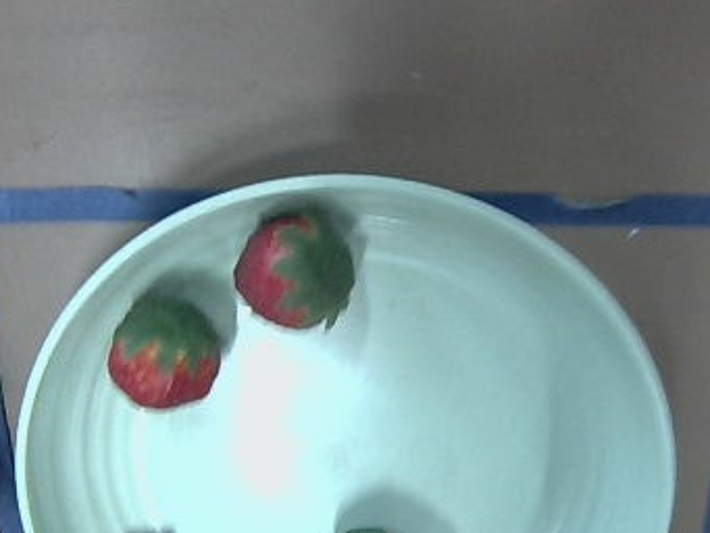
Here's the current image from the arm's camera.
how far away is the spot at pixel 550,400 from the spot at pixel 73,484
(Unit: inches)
6 inches.
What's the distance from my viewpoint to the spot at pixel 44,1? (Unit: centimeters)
27 centimeters.
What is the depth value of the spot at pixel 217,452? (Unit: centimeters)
30 centimeters.
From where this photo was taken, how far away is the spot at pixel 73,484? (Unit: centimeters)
30 centimeters.
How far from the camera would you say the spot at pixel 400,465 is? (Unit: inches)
12 inches.
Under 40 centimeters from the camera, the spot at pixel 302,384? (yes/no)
Yes.
